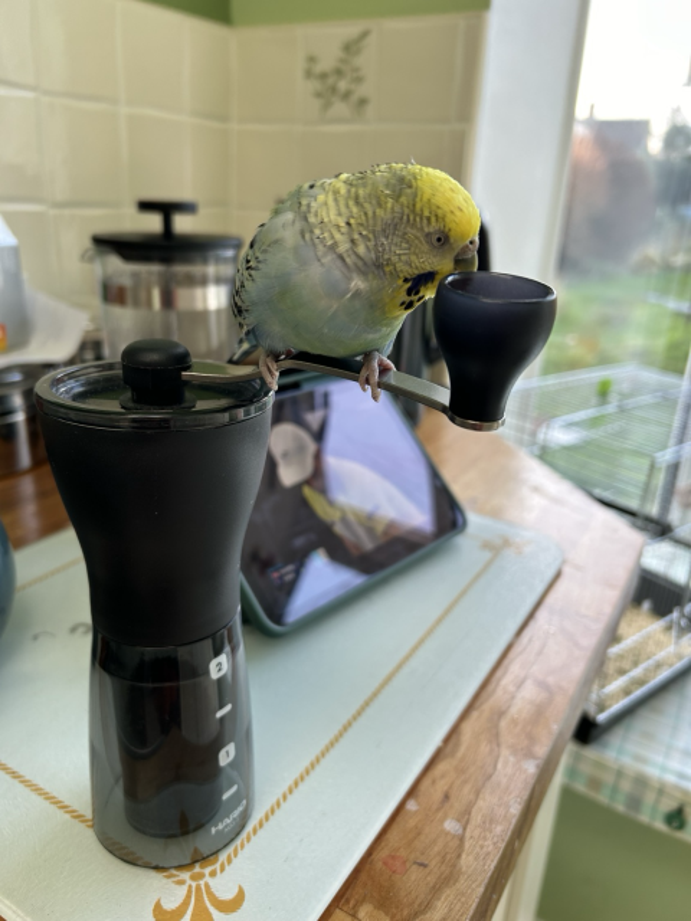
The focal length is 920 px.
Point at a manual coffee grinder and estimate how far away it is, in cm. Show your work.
Pixel: (187, 544)
Endpoints: (97, 833), (451, 277)
Span in the image = √((451 − 97)² + (833 − 277)²) = 659 px
True span ≈ 20.6 cm
Depth = focal length × true span ÷ span in the image = 920 × 20.6 ÷ 659 = 28.8 cm
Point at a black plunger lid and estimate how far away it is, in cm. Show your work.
Pixel: (167, 239)
Endpoints: (91, 238), (241, 241)
Span in the image = √((241 − 91)² + (241 − 238)²) = 150 px
True span ≈ 9.0 cm
Depth = focal length × true span ÷ span in the image = 920 × 9.0 ÷ 150 = 55.2 cm
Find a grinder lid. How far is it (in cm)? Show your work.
Pixel: (146, 392)
Endpoints: (36, 389), (272, 397)
Span in the image = √((272 − 36)² + (397 − 389)²) = 236 px
True span ≈ 7.1 cm
Depth = focal length × true span ÷ span in the image = 920 × 7.1 ÷ 236 = 27.7 cm
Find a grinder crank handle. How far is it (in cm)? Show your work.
Pixel: (340, 370)
Endpoints: (196, 361), (501, 419)
Span in the image = √((501 − 196)² + (419 − 361)²) = 310 px
True span ≈ 10.0 cm
Depth = focal length × true span ÷ span in the image = 920 × 10.0 ÷ 310 = 29.7 cm
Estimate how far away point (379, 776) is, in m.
0.345
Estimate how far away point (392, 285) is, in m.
0.326
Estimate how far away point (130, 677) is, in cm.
29.8
